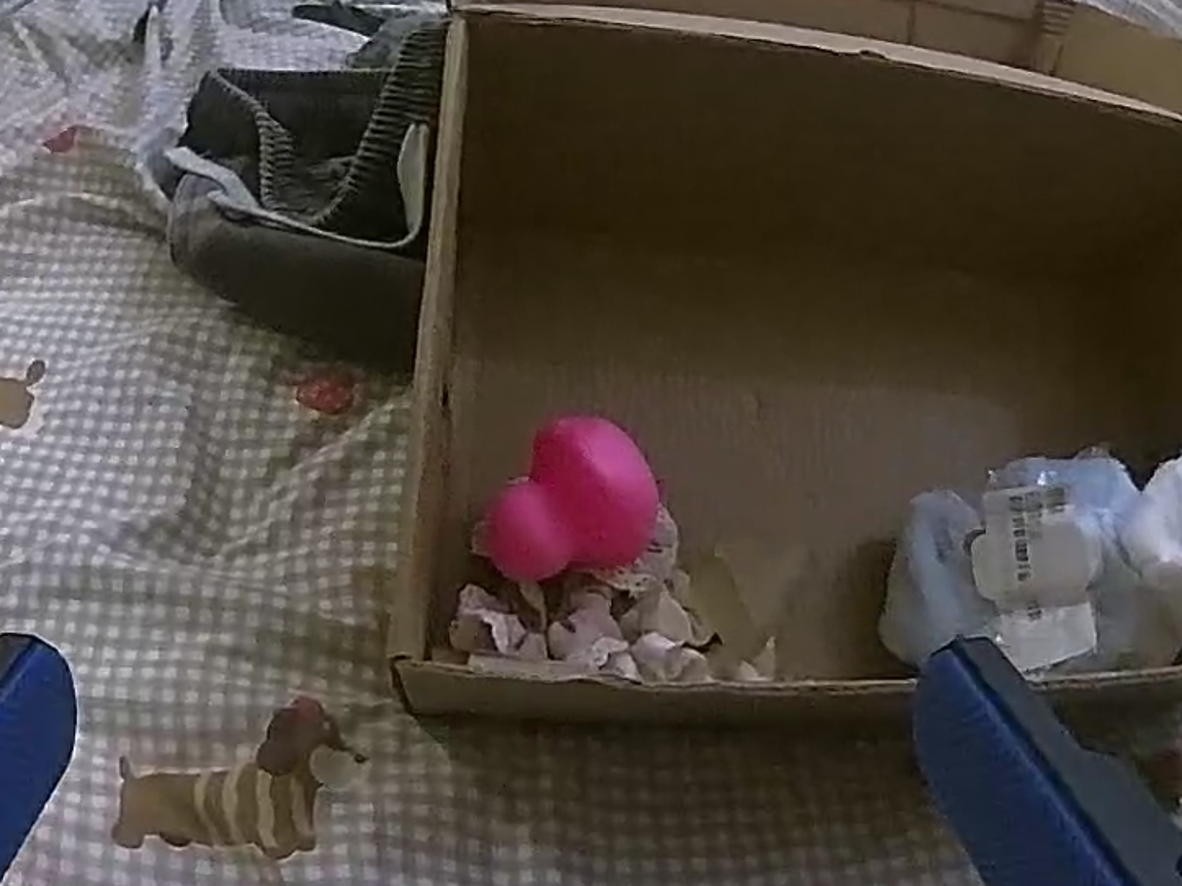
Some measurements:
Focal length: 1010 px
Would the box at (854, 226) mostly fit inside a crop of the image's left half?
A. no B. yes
A
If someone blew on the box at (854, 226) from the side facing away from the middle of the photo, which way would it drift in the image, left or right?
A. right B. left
B
